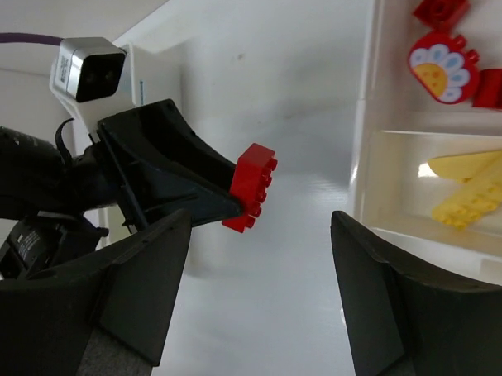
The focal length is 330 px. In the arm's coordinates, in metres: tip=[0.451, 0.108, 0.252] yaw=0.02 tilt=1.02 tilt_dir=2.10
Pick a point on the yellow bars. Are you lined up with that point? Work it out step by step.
Yellow bars: pixel (488, 196)
Spot straight below the gripper: (407, 188)
Offset right in the image ≈ 0.072 m
Offset up in the image ≈ -0.001 m
Image right, in the arm's axes = (cos(yaw), sin(yaw)) = (cos(0.02), sin(0.02)) = (1.000, 0.020)
Image up, in the arm's axes = (-sin(yaw), cos(yaw)) = (-0.020, 1.000)
Move = offset right · image right + offset up · image up = 0.072 · (1.000, 0.020) + (-0.001) · (-0.020, 1.000) = (0.072, 0.000) m
New position = tip + move = (0.451, 0.108) + (0.072, 0.000) = (0.523, 0.108) m
Length of the move = √(0.072² + 0.000²) = 0.072 m
Lined up (within 0.02 m)? 0.072 ≥ 0.02, so no
